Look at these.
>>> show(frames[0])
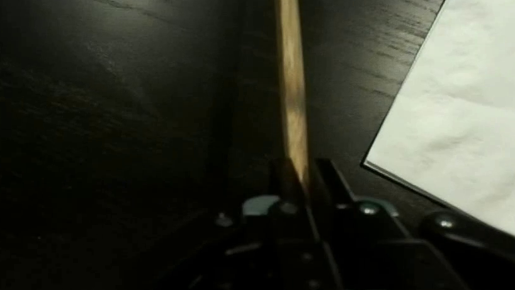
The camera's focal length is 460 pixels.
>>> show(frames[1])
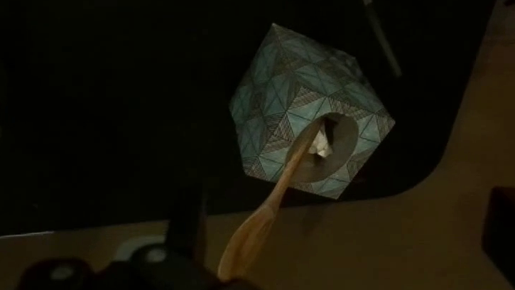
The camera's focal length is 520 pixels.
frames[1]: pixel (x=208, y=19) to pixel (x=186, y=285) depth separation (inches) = 17.5
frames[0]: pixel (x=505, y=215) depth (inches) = 10.3
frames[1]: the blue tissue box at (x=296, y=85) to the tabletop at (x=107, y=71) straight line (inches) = 8.5
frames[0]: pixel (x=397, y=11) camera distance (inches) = 10.9
